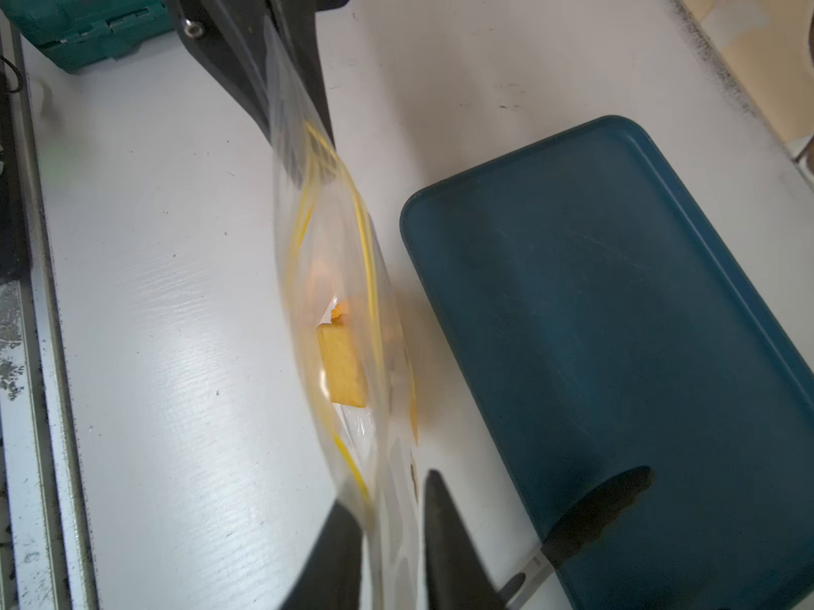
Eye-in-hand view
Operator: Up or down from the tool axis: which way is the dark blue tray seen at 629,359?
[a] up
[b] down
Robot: b
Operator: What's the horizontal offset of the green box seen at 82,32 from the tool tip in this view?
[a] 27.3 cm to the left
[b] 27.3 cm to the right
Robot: a
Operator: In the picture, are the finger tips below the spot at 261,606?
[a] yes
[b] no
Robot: b
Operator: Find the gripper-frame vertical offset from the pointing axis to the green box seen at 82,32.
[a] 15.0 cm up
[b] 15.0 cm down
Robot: a
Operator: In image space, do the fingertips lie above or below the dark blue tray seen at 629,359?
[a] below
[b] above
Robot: a
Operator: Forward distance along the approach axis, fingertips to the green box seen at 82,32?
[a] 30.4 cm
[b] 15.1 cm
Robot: a
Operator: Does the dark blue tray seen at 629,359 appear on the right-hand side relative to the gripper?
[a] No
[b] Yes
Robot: b
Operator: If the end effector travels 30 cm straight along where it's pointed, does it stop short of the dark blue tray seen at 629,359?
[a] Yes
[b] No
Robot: b
